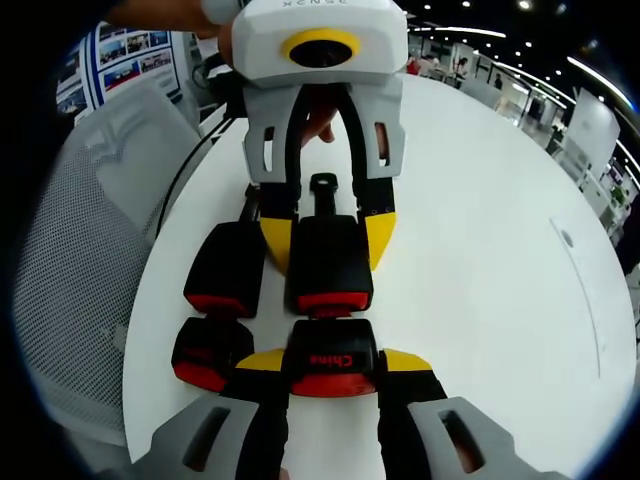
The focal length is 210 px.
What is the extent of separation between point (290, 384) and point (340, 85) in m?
0.170

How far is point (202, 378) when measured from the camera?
3.71 inches

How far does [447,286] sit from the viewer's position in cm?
15.6

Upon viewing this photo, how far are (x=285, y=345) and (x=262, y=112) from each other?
0.149 m

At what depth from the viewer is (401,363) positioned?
8.3 centimetres

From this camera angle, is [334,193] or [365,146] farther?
[334,193]

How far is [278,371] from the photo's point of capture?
7.9cm

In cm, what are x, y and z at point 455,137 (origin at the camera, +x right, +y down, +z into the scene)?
(27.4, -23.5, 34.4)

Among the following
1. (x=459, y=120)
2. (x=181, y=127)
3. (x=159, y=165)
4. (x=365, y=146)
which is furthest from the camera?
(x=459, y=120)

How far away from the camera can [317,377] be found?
9.6cm

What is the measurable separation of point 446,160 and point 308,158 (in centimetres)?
21.4

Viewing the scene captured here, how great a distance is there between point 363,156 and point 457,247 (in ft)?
0.431

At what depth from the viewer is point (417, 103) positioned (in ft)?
1.601

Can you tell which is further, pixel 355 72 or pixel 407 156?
pixel 407 156

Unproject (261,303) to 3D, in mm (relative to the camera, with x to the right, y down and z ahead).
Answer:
(-49, 42, 151)

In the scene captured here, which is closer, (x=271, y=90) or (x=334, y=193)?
(x=271, y=90)

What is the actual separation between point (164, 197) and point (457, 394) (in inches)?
15.52

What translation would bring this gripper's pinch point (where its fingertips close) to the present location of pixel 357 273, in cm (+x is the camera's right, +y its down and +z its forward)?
(1.6, -4.5, 0.9)

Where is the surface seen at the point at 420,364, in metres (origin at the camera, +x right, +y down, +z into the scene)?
(0.043, 0.054, 0.080)

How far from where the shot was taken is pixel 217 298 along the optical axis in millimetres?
122

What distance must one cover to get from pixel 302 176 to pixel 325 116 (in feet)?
0.355

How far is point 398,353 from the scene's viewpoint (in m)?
0.093

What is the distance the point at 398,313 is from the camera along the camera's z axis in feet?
0.475

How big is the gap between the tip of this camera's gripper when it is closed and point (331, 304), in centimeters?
2.7

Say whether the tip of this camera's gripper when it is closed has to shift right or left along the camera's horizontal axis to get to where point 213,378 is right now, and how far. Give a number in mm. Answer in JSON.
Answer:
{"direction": "left", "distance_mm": 70}

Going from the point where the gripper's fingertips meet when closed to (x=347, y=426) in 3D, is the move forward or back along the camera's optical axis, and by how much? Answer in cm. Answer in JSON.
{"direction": "back", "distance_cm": 2.7}

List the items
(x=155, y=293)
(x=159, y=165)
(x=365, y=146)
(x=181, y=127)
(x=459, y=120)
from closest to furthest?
(x=365, y=146), (x=155, y=293), (x=159, y=165), (x=181, y=127), (x=459, y=120)
